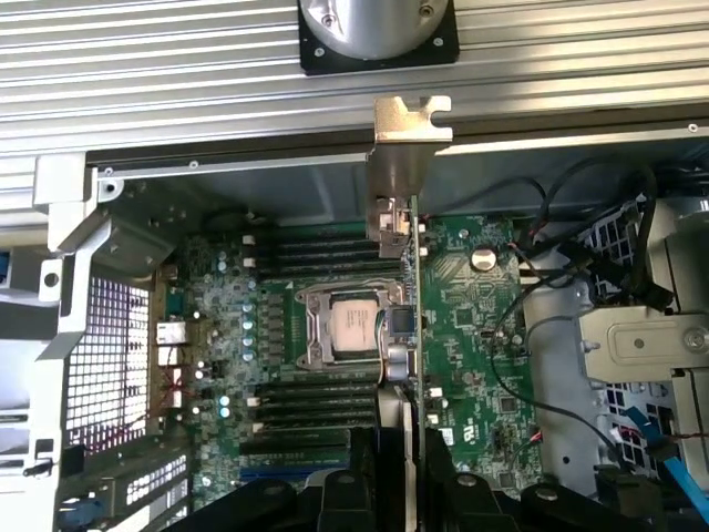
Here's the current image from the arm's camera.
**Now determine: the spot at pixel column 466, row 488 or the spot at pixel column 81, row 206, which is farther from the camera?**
The spot at pixel column 81, row 206

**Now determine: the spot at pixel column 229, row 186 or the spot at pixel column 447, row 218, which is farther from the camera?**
The spot at pixel column 447, row 218

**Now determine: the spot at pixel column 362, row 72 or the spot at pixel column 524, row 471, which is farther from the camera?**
The spot at pixel column 362, row 72

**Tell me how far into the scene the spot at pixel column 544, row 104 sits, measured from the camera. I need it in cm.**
42.3 cm

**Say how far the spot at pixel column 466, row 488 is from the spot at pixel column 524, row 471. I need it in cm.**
29.6 cm

